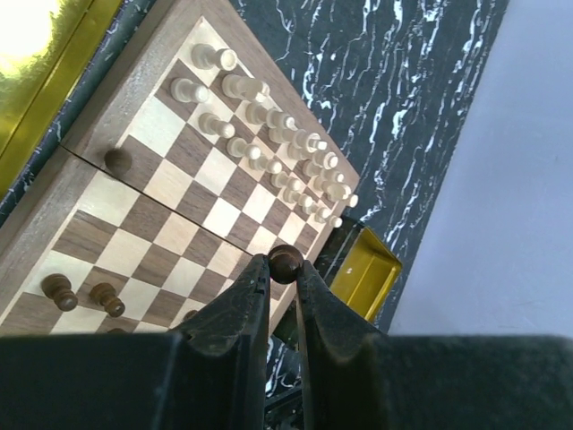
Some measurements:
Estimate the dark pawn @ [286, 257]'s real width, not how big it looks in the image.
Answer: 0.011 m.
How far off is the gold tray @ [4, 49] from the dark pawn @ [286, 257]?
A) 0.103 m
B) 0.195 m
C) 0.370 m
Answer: B)
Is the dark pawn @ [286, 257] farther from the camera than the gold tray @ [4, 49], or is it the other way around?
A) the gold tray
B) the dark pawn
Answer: A)
